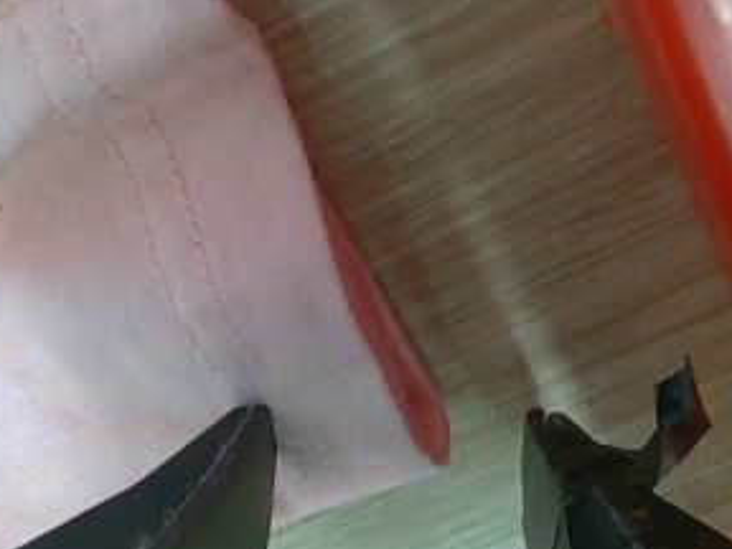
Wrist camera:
What's the depth of the surface at (481, 143) in this frame?
About 141mm
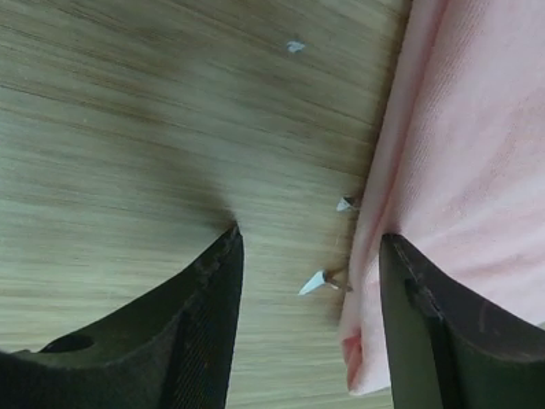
What's the depth of the surface at (176, 297) in this frame?
About 98mm
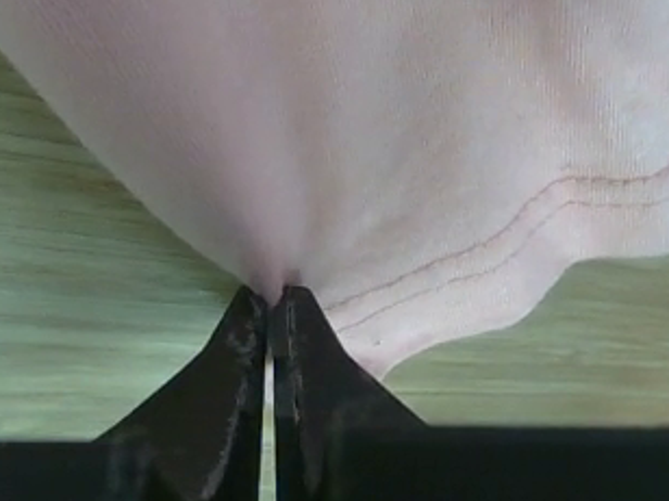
What's the depth of the surface at (172, 228) in this frame?
About 130mm
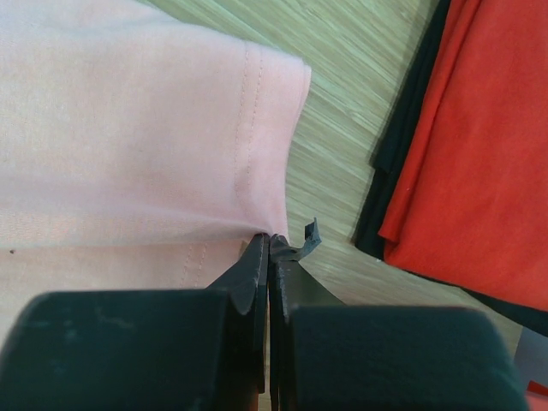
What's the depth of the surface at (98, 82) in this frame?
About 130mm
